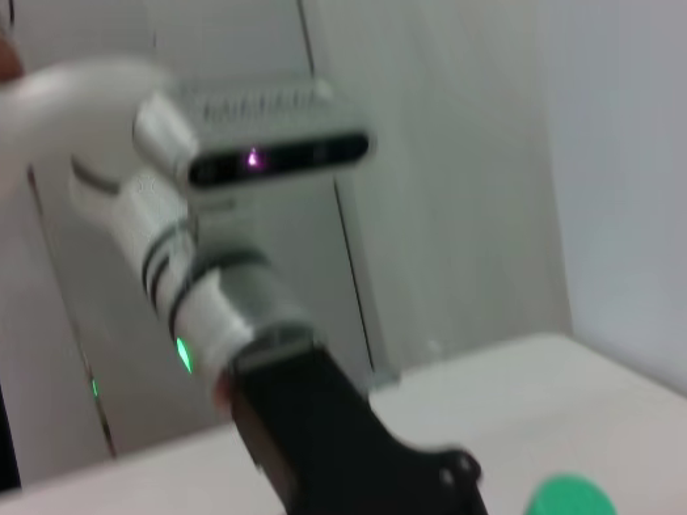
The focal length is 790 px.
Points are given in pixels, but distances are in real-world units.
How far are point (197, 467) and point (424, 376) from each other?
0.812 ft

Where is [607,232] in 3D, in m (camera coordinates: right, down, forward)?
(0.247, -0.023, 0.740)

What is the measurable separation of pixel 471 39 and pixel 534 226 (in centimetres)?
26.9

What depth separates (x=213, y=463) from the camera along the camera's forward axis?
72.5 centimetres

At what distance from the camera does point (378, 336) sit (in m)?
1.747

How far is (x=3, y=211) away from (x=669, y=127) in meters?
1.434

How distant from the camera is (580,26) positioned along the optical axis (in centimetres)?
70.4

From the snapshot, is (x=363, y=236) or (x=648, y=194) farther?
(x=363, y=236)

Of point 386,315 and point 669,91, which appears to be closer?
point 669,91

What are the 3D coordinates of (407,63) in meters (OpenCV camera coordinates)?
(0.103, -0.313, 1.273)

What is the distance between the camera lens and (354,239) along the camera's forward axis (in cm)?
174.9

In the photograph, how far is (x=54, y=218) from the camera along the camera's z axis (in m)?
1.715

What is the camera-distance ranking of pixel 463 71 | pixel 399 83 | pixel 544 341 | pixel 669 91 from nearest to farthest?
1. pixel 669 91
2. pixel 544 341
3. pixel 463 71
4. pixel 399 83

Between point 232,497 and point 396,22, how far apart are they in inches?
33.81

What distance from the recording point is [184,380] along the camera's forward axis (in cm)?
184.5

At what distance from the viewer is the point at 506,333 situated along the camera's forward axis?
1.161 metres

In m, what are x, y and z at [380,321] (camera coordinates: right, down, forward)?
(0.080, 0.138, 1.707)

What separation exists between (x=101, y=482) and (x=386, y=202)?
0.887 meters

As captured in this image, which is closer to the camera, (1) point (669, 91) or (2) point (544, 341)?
(1) point (669, 91)

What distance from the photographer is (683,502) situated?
0.549 m

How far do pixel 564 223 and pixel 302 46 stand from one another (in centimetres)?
107.1

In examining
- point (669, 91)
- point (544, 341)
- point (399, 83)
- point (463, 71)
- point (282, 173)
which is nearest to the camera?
point (282, 173)

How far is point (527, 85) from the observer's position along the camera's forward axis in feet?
3.170
